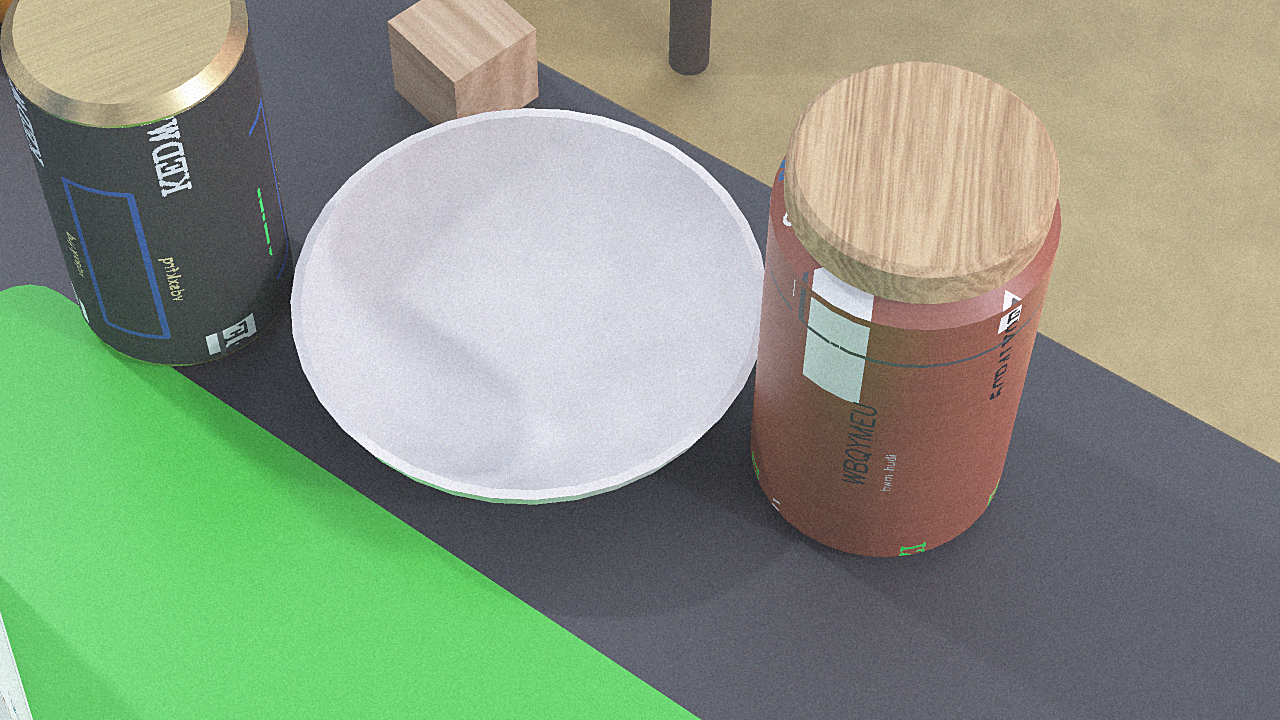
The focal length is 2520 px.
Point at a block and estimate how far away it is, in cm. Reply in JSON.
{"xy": [463, 58], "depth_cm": 78.2}
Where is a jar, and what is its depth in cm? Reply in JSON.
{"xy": [900, 304], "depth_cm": 62.0}
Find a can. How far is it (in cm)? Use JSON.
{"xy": [154, 169], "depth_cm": 67.4}
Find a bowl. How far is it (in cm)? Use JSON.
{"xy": [528, 305], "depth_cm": 76.6}
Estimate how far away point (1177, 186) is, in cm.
167.9
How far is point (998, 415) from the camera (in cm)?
67.5
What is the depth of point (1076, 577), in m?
0.72
